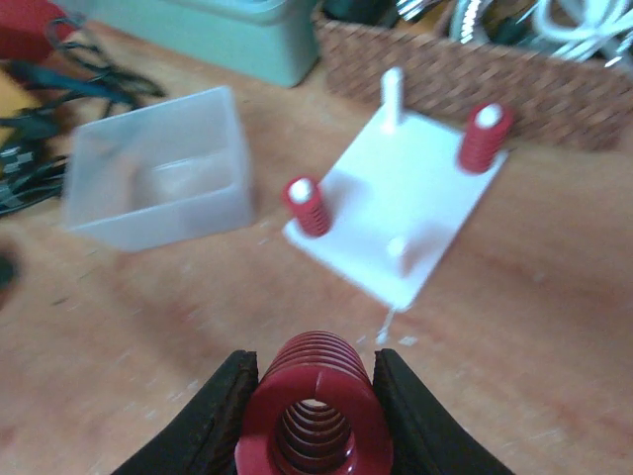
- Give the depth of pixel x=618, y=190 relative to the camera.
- ~0.307 m
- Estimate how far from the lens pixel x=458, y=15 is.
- ~0.300 m
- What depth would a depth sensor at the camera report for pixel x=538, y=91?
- ~0.284 m
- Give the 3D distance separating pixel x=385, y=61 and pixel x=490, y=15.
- ~0.094 m
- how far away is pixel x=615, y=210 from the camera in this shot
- ~0.301 m
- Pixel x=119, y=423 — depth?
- ~0.298 m
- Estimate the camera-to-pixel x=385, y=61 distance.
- ~0.326 m
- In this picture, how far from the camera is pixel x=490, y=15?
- ~0.317 m
